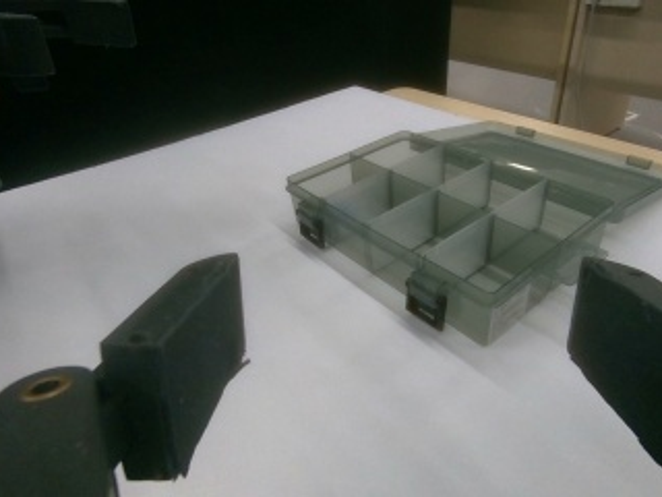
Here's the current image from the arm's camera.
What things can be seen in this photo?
A see-through compartment box with its lid open, a white-covered table, and black gripper fingers are in view.
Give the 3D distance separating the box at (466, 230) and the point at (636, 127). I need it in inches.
85.2
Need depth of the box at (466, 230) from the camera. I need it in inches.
10.6
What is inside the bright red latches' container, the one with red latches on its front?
The latches are black, not red, and the container looks empty.
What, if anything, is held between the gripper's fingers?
The gripper isn't holding anything.
